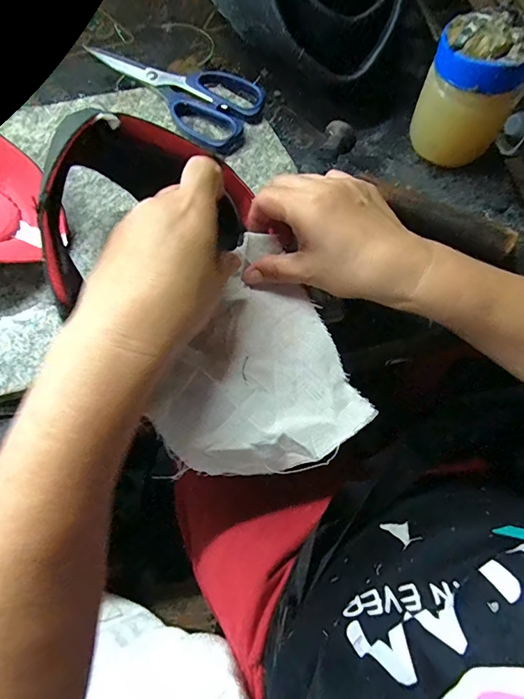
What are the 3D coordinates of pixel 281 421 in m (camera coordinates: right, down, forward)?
(0.012, 0.043, 0.247)

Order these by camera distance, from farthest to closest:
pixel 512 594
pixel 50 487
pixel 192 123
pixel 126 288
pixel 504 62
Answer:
pixel 192 123
pixel 504 62
pixel 512 594
pixel 126 288
pixel 50 487

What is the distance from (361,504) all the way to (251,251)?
240 mm

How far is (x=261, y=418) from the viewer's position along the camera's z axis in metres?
0.240

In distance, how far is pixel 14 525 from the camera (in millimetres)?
158

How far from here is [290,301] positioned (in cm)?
30.2

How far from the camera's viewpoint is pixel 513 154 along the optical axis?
1.018 metres

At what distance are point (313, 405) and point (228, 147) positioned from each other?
0.254 metres

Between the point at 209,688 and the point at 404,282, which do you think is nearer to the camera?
the point at 404,282

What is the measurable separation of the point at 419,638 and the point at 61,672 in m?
0.179

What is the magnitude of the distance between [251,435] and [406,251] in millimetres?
150

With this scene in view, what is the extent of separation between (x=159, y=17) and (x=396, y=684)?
2.011 feet

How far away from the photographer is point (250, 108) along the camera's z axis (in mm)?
380

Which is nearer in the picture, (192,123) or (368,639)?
(368,639)

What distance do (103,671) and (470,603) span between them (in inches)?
14.87

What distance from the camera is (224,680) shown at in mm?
388

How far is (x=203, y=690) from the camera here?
0.387 m

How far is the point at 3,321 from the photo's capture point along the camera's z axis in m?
0.320

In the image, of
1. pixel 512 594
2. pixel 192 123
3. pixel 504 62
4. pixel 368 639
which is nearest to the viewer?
pixel 512 594

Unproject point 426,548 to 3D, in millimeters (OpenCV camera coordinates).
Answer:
(113, 137, 281)

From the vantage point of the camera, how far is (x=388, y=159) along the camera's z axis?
386 millimetres

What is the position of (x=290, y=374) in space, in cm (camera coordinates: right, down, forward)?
(2.0, 1.7, 27.9)

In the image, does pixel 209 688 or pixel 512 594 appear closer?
pixel 512 594
